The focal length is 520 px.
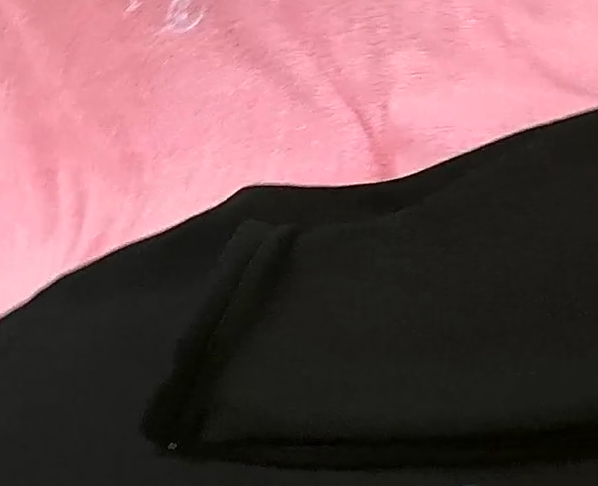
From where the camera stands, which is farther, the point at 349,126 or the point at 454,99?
the point at 349,126

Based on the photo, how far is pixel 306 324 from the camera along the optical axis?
0.668 feet

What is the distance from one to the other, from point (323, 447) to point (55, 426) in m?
0.16

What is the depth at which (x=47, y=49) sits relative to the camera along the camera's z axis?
0.57 meters

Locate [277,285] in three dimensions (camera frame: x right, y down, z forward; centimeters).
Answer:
(-0.9, 1.9, 22.6)

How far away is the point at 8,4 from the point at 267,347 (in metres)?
0.65

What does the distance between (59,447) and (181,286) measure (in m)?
0.11

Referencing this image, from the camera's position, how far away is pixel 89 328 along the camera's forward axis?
288 mm

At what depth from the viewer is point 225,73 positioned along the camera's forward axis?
0.49 metres

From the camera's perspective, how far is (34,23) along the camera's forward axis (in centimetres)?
56.9

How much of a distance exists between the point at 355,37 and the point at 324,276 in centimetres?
30.8

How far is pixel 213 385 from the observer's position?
0.20 m

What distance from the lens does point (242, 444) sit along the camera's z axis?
0.18 metres

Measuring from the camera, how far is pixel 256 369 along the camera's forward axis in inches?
7.83

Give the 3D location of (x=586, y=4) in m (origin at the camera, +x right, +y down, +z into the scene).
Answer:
(0.218, -0.200, 0.334)

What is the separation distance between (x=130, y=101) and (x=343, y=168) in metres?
0.27

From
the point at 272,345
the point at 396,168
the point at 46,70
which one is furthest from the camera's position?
the point at 46,70

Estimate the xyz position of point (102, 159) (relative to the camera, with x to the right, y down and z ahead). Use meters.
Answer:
(-0.209, -0.097, 0.531)

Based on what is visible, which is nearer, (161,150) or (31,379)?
(31,379)

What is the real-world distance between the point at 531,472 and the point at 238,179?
34.3 cm

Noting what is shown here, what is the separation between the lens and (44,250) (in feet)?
1.69

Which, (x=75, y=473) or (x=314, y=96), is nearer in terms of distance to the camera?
(x=75, y=473)

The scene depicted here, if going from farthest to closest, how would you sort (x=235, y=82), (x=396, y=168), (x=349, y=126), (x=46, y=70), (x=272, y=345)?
(x=46, y=70), (x=235, y=82), (x=349, y=126), (x=396, y=168), (x=272, y=345)
